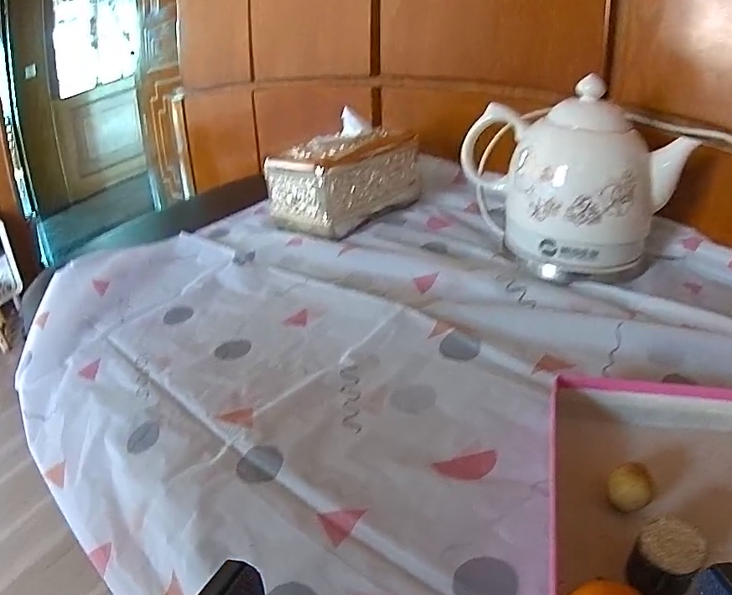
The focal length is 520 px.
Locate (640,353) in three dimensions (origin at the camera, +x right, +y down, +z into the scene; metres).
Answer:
(0.207, 0.037, 0.351)

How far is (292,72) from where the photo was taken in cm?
92.8

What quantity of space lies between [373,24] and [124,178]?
12.984 ft

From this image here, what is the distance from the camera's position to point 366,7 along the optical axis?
74.1 cm

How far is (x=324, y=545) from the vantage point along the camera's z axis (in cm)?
23.8

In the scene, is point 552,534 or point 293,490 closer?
point 552,534

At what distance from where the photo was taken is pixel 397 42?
28.71 inches

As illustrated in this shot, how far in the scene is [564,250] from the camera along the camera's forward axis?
459mm

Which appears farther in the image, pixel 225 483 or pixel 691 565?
pixel 225 483

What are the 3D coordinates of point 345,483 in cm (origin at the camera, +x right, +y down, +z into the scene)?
(-1.3, 10.2, 27.4)

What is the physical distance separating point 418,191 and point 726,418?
0.503 meters

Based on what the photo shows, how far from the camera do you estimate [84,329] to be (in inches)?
19.14

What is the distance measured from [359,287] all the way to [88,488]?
0.294m

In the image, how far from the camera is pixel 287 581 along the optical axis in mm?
222

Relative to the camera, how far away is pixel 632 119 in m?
0.514

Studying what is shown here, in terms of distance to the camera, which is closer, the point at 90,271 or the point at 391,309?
the point at 391,309

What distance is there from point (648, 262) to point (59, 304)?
0.635 m
